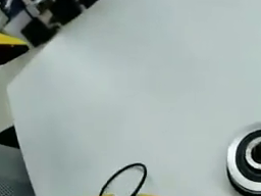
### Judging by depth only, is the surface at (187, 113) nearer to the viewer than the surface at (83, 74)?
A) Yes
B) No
A

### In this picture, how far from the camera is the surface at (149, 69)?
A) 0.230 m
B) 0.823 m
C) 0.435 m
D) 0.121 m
A

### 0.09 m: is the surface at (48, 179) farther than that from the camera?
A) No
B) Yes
B

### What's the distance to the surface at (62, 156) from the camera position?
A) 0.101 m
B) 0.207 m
B

